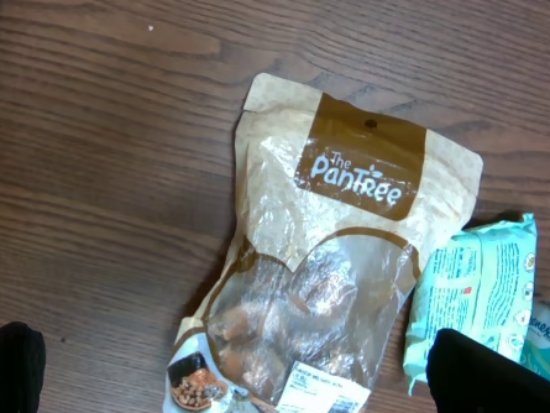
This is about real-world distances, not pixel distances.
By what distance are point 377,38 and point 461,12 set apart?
5.7 centimetres

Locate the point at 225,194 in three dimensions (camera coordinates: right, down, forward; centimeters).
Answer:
(-3.3, -0.8, 26.2)

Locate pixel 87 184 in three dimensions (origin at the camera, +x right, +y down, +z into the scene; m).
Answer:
(-0.121, -0.014, 0.247)

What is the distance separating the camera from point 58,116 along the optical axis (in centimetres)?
23.8

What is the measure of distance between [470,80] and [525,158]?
0.067m

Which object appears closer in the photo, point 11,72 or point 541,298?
point 11,72

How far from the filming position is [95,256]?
25.5cm

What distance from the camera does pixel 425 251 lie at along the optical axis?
24.5 centimetres

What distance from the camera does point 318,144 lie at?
0.238m

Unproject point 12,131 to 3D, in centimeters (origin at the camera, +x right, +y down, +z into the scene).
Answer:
(-16.5, -4.7, 23.5)

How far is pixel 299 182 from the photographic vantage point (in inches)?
9.40

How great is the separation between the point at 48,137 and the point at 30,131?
0.012 m

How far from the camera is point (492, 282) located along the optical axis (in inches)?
10.68

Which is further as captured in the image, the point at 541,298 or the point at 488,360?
the point at 541,298

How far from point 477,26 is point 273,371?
25.6 cm

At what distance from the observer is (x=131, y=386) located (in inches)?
10.76

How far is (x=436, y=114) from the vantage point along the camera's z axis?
276 millimetres

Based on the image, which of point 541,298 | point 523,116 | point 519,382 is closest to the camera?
point 519,382

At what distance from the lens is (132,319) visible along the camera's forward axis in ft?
0.871

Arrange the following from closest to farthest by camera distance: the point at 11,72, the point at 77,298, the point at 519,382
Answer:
the point at 519,382 < the point at 11,72 < the point at 77,298

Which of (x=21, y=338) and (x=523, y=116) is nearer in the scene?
(x=21, y=338)

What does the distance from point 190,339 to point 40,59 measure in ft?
0.649

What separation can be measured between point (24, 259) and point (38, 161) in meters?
0.066
